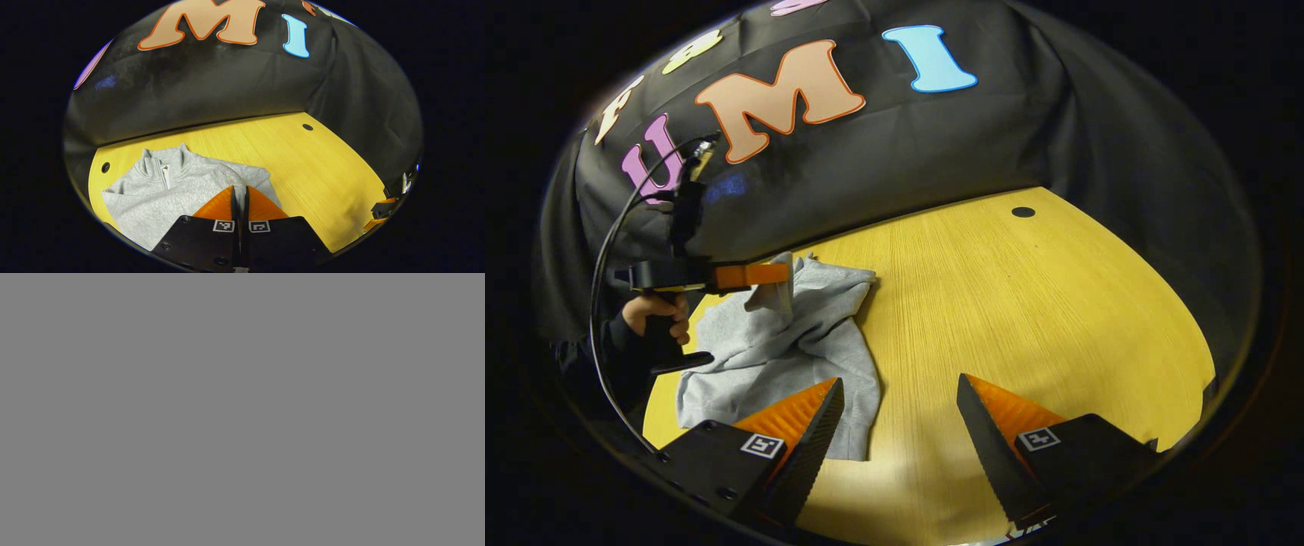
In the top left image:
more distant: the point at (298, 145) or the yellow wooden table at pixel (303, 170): point at (298, 145)
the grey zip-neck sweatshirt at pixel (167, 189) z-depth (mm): 198
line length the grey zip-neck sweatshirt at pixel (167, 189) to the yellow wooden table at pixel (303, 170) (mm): 341
